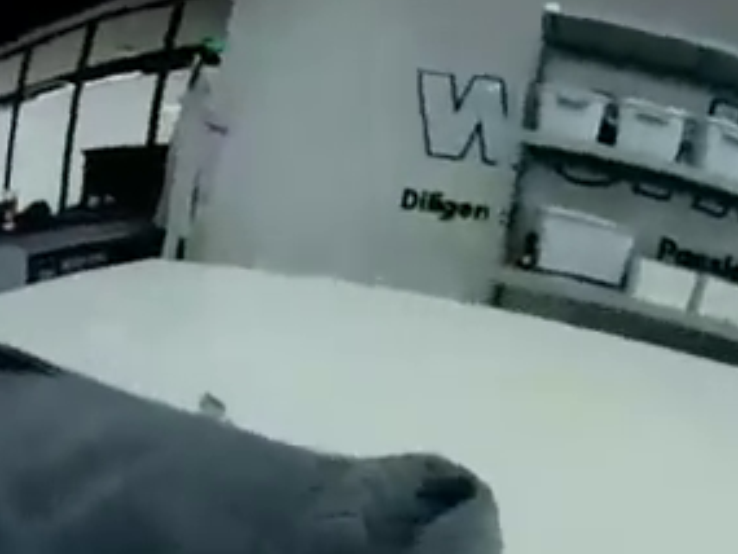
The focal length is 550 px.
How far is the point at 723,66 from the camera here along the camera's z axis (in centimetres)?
190.0

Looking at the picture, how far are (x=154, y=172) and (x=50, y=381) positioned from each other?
3.352m

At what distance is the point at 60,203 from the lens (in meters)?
4.232

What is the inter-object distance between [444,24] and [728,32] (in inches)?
57.10

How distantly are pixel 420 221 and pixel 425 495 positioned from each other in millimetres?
2549

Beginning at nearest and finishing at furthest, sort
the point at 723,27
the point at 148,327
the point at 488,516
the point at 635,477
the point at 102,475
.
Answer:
the point at 488,516
the point at 102,475
the point at 635,477
the point at 148,327
the point at 723,27

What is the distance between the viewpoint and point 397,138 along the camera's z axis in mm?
2793

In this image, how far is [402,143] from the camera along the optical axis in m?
2.791

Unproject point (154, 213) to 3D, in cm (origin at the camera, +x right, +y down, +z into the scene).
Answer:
(-118.5, -40.4, 286.0)

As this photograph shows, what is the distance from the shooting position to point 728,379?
77.3 cm

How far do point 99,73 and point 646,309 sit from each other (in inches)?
174.28

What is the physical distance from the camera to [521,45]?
2555 mm

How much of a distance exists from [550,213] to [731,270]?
1029 mm

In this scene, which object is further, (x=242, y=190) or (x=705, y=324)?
(x=242, y=190)

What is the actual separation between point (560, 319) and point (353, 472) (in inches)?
92.14

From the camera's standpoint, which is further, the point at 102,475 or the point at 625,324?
the point at 625,324

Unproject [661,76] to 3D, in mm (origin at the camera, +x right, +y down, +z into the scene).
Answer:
(1341, -1090, 2326)

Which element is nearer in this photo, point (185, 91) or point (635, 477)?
point (635, 477)

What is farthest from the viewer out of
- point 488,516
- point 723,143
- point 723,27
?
point 723,27

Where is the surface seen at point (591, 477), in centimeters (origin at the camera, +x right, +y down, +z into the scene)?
(17.5, 15.6, 38.4)

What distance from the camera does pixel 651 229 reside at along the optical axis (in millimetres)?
2414

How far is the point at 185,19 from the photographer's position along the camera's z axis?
3.721 m

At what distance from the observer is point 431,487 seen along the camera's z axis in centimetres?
29.6
